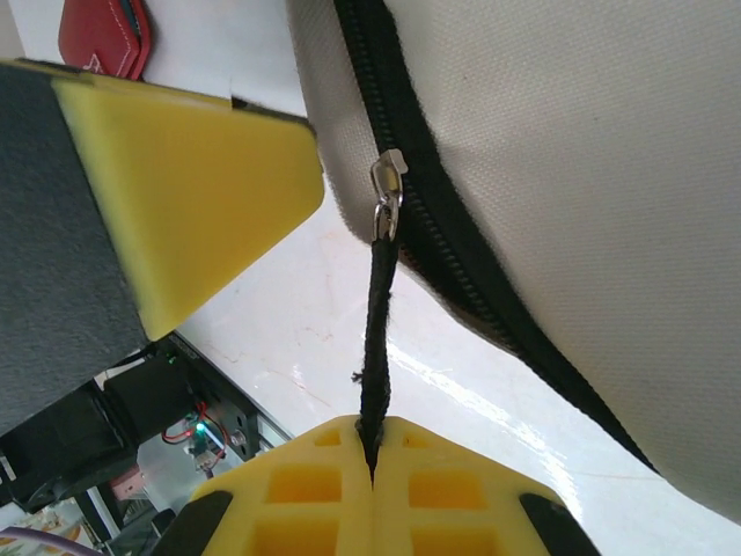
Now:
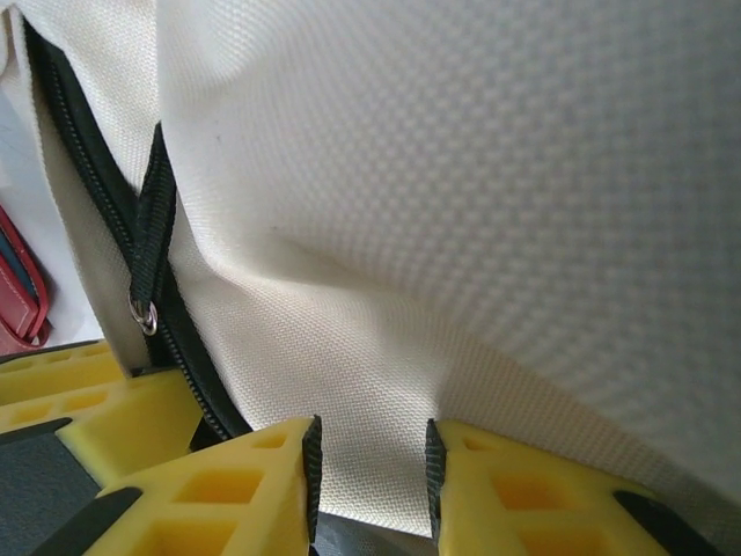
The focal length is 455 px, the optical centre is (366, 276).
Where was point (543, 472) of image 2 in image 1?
on the gripper
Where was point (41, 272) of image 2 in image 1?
[145, 17]
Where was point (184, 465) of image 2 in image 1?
on the gripper
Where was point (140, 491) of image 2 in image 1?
on the gripper
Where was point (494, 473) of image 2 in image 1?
on the gripper
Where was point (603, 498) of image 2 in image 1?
on the gripper
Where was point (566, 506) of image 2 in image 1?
on the gripper
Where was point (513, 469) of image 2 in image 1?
on the gripper
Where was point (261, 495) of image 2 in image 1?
on the gripper
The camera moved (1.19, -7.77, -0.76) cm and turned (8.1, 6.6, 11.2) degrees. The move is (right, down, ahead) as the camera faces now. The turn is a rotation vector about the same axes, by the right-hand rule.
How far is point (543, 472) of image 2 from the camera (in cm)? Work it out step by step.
Same point in image 1: it moves with the camera, so can't triangulate
Estimated depth ≈ 7.0 cm
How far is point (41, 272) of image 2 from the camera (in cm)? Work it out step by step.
Same point in image 1: (145, 17)
Lens distortion: small
Corrected for the turn = (145, 17) rotated by (-8.1, -6.6, -11.2) degrees = (51, 133)
Disparity in y = 133 - 272 = -139 px
Pixels from centre = 133 - 276 = -143 px
Depth = (focal length * move down - pixels from centre * move ahead) / disparity = (455 * (-7.77) - (-143) * (-0.76)) / (-139) = (-3535.35 - 108.68) / (-139) = -3644.03 / (-139) = 26.2 cm
